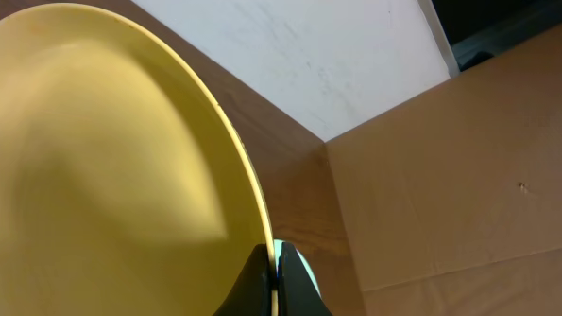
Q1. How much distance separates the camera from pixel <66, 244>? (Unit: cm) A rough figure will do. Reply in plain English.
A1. Pixel <66, 244> is at a depth of 14 centimetres.

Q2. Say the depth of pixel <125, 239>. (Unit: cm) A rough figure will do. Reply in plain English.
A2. The distance from the camera to pixel <125, 239> is 13 centimetres.

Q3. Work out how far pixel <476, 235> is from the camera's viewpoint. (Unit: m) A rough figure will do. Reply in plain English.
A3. The z-distance from the camera to pixel <476, 235> is 0.59 metres.

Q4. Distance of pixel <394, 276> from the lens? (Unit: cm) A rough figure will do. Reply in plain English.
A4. From where the picture was taken, pixel <394, 276> is about 65 centimetres away.

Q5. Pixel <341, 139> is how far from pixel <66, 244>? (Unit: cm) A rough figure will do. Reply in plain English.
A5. Measured point to point, pixel <66, 244> and pixel <341, 139> are 78 centimetres apart.

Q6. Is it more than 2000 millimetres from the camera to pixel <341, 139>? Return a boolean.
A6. false

